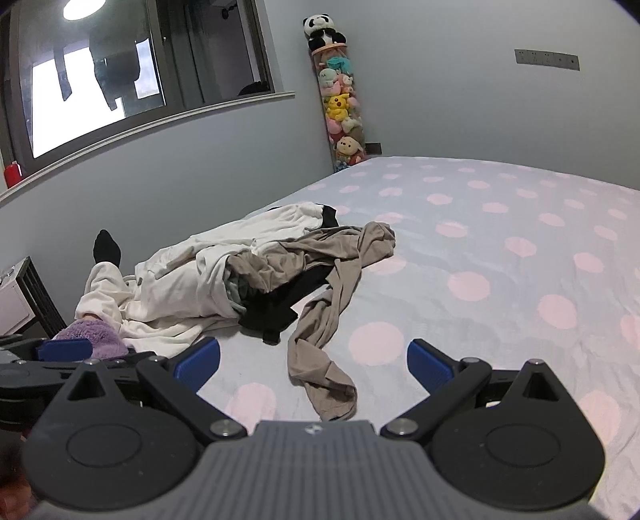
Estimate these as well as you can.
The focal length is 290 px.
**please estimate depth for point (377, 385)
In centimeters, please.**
About 31.0 cm.

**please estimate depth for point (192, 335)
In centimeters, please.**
About 42.9 cm.

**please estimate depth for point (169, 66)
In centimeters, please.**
About 150.7 cm.

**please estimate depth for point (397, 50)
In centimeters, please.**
About 145.7 cm.

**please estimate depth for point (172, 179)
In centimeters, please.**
About 140.8 cm.

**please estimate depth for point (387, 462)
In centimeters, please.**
About 4.8 cm.

